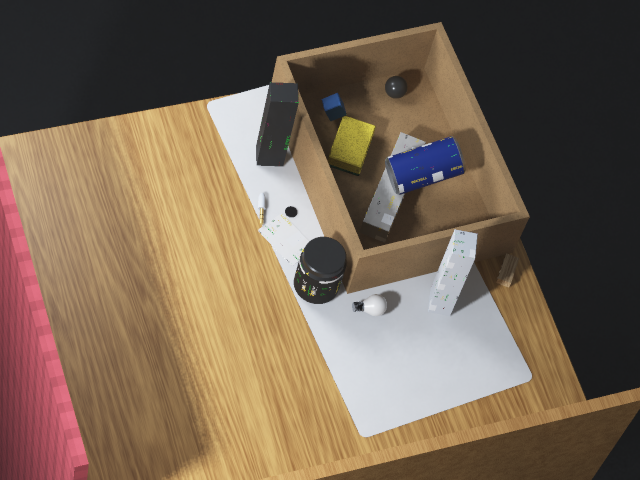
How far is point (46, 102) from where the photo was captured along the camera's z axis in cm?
424.5

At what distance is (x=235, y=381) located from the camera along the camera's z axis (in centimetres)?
307.1

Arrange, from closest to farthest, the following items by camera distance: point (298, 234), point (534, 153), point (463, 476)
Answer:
point (463, 476) → point (298, 234) → point (534, 153)

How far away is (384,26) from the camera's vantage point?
14.703 ft

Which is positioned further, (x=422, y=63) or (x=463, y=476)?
(x=422, y=63)

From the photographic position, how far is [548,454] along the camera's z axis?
3.038 m

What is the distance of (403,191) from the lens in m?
3.204

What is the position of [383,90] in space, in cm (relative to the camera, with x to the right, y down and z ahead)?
(11.1, -26.1, 338.7)

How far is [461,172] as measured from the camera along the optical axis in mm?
3209

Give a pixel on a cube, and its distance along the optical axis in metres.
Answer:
(334,107), 3.291 metres

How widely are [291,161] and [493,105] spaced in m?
1.221

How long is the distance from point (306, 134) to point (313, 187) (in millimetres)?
92

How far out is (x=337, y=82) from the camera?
11.035 ft

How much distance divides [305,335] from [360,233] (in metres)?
0.216

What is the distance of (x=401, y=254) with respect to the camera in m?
3.117

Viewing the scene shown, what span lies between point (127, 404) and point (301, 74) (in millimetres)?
660

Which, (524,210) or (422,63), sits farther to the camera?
(422,63)

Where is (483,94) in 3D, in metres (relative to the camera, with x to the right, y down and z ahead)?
(0.373, -0.332, 4.426)

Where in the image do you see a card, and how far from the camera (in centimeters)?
(284, 238), 321.2 centimeters
